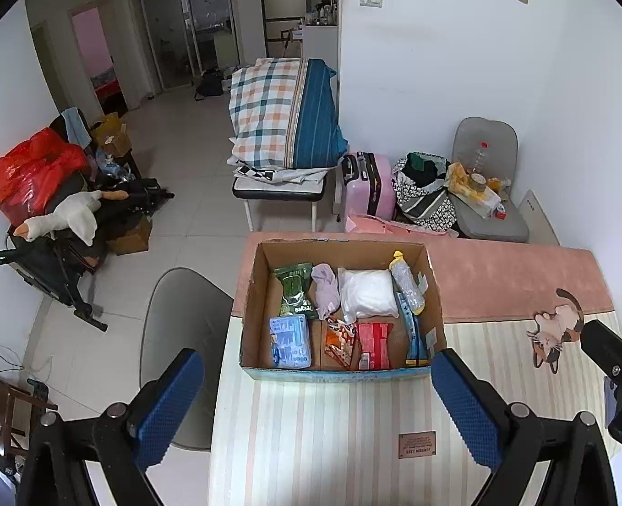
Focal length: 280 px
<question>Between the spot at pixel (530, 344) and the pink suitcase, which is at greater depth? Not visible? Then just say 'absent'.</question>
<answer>the pink suitcase</answer>
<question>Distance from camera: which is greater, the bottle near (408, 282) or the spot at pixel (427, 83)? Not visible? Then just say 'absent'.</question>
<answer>the spot at pixel (427, 83)</answer>
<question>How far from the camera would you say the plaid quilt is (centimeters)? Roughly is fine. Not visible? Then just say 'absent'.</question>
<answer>114 cm</answer>
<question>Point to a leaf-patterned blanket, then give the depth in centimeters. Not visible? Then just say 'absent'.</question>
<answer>absent</answer>
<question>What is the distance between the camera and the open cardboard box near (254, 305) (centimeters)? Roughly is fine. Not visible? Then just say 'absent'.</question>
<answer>51 cm</answer>
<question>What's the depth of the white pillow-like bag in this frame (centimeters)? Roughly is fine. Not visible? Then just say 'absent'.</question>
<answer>53 cm</answer>
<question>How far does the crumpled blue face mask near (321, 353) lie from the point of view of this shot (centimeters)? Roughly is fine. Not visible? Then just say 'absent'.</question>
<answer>absent</answer>
